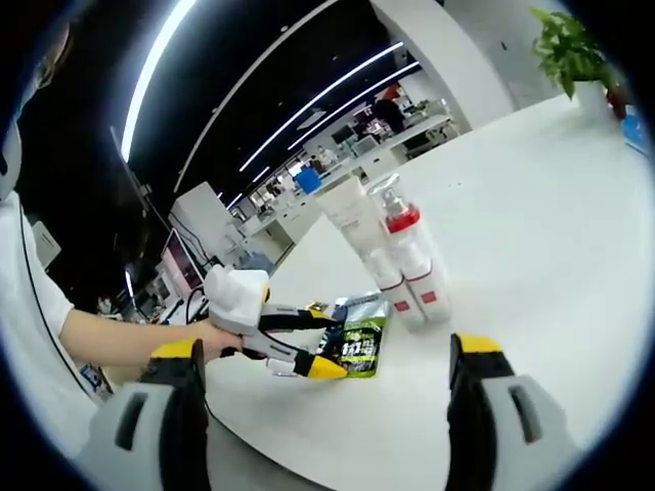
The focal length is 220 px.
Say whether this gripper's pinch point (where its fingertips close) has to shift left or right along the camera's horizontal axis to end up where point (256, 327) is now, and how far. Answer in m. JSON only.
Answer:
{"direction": "left", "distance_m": 0.092}

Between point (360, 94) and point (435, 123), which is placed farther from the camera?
point (360, 94)

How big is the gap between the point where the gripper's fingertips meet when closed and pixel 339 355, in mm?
176

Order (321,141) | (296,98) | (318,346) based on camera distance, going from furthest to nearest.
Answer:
1. (321,141)
2. (296,98)
3. (318,346)

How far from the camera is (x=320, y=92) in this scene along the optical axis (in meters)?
3.769

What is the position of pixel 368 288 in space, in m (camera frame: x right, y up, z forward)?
(0.076, -0.079, 0.369)

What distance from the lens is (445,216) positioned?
388mm

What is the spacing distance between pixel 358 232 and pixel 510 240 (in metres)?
0.224

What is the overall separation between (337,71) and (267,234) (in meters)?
3.563

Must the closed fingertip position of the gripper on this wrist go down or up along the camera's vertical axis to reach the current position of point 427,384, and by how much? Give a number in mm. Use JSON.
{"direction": "down", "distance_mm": 84}

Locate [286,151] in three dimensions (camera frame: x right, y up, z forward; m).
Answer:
(-1.070, 2.492, 5.359)

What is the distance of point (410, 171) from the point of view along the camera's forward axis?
2.724 feet

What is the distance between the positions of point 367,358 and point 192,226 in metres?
4.558

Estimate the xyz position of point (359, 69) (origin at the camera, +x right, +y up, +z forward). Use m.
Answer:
(0.716, 3.691, 3.366)

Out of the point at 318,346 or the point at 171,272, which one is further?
the point at 171,272

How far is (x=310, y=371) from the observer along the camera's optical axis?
0.218 m

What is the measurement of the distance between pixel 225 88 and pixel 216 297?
3.226 m

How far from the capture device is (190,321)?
0.540 meters

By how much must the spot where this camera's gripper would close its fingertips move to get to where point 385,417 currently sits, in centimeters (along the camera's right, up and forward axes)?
(4.8, -11.8, 2.8)

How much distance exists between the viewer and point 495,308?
0.566ft

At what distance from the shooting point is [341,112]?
480.7 centimetres

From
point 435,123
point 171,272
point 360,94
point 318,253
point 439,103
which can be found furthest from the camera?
point 360,94

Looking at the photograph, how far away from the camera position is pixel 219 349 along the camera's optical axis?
8.66 inches

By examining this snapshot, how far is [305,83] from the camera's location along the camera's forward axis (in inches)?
125.93

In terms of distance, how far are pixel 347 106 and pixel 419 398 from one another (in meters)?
5.886

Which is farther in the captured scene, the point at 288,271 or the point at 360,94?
the point at 360,94

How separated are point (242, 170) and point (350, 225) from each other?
5.512m
